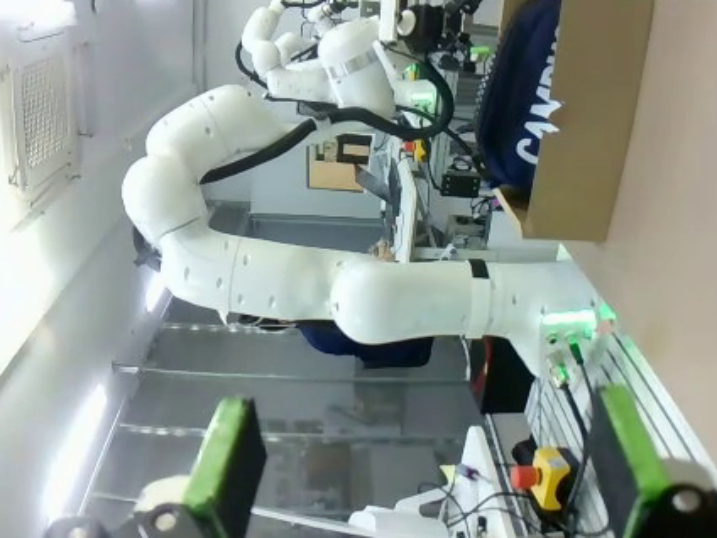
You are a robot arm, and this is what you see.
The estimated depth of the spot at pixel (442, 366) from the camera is 4.69m.
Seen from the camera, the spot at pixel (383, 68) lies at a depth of 0.99m.
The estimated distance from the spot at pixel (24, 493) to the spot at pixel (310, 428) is 2.03m.
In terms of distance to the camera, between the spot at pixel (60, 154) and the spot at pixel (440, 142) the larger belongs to the spot at pixel (60, 154).
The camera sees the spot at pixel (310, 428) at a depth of 4.11m.
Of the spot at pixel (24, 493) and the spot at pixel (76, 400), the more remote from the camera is the spot at pixel (76, 400).
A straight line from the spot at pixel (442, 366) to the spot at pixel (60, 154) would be 3.16m long.
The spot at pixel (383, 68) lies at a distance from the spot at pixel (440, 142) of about 1.40m.
